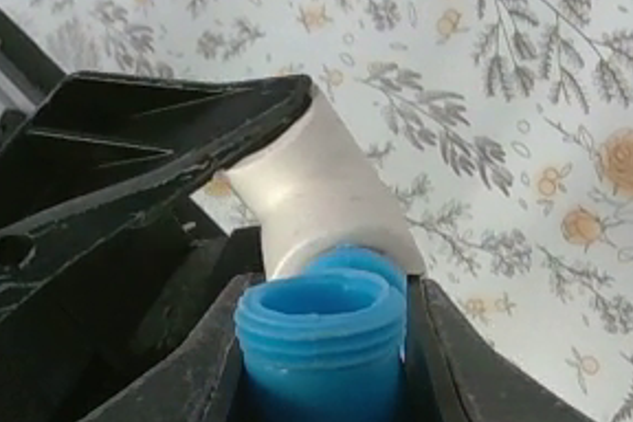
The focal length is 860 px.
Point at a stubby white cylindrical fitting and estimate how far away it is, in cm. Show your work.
Pixel: (317, 196)
Edge pixels: (265, 255), (377, 177)
Apparent size = √((377 - 265)² + (255 - 177)²) = 136 px
Physical size ≈ 3.3 cm
Depth = focal length · physical size / apparent size = 860 · 3.3 / 136 = 20.9 cm
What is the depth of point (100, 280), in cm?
25.1
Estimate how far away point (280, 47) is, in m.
0.513
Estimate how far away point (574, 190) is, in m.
0.414
